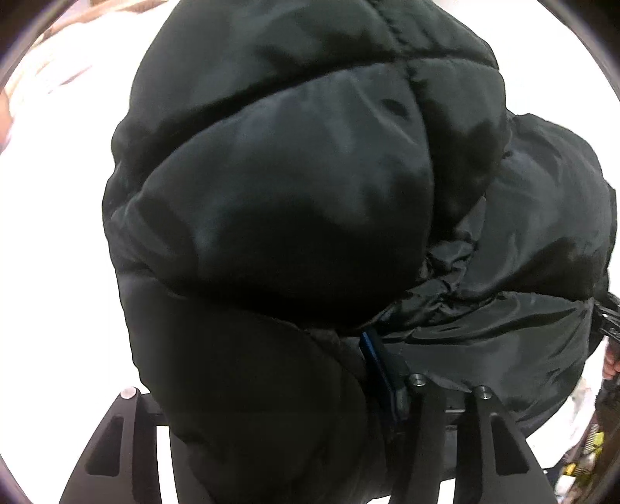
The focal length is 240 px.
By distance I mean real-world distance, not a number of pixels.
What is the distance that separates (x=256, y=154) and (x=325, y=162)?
0.018 m

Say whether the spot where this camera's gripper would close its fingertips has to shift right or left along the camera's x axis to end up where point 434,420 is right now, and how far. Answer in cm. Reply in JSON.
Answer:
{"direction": "right", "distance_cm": 3.9}

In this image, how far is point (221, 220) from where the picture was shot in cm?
6.1

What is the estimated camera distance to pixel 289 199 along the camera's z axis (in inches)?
2.41

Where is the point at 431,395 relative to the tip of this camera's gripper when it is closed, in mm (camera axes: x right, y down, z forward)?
(42, 8, -65)

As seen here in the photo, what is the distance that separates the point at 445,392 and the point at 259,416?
0.064 meters

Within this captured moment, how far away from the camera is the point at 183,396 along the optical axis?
5.4cm

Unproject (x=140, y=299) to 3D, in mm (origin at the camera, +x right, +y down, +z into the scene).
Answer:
(-55, 9, 64)

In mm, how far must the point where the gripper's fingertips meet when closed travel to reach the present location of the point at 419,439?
88

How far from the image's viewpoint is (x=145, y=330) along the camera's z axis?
2.38 inches

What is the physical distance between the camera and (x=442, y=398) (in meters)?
0.064

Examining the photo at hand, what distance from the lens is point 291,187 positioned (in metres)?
0.060

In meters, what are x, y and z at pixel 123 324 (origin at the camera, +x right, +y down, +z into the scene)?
(-0.120, 0.035, 0.117)

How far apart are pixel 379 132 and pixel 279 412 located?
8.3cm

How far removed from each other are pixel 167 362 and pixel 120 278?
0.037 m

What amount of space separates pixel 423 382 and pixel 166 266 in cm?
9.5

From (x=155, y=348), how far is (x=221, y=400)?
2.6cm

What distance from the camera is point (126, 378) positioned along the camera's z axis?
108 mm

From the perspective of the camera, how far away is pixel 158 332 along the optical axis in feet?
0.198

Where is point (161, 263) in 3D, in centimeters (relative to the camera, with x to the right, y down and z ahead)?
(-4.6, -0.2, 6.4)

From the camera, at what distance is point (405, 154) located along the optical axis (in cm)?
6.1
